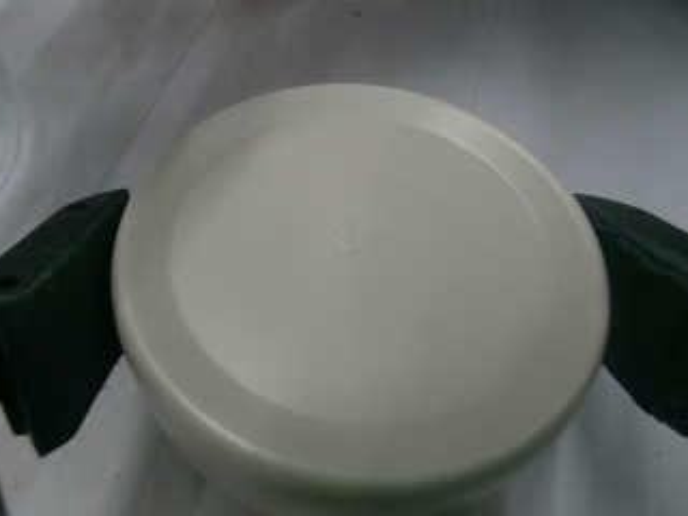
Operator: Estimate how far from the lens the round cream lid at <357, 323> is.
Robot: 7.1 centimetres
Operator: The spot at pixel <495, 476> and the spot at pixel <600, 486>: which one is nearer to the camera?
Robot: the spot at pixel <495, 476>
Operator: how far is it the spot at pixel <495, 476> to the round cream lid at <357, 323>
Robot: 2.7 centimetres
